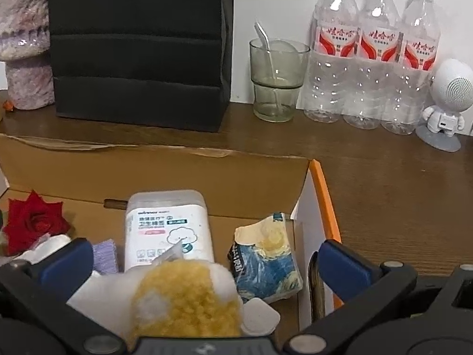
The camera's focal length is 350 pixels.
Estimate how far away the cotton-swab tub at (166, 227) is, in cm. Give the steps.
Actual span ≈ 6.3 cm
Opposite edges: (124, 231), (209, 223)
Span in pixels = √((209 − 124)² + (231 − 223)²) = 85 px
Depth = focal length × actual span / span in pixels = 350 × 6.3 / 85 = 25.9 cm
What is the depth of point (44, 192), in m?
0.343
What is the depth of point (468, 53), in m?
0.427
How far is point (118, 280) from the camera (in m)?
0.185
